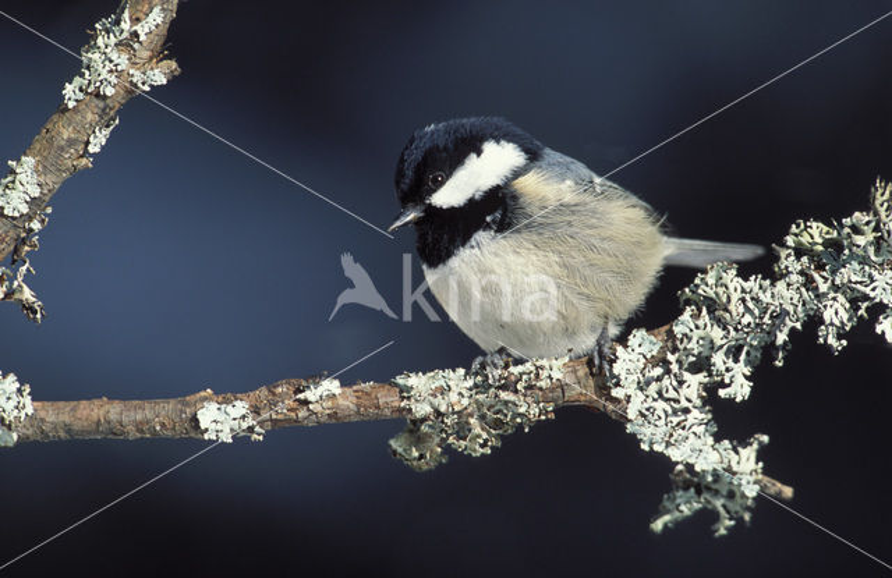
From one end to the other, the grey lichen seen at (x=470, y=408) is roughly 47 millimetres.
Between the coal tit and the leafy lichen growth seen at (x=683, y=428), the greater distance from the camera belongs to the coal tit.
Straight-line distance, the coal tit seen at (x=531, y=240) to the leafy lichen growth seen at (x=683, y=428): 79 millimetres.
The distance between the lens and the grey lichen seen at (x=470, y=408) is 309 millimetres.
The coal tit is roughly 60 millimetres across.
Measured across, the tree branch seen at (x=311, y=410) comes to 10 millimetres.
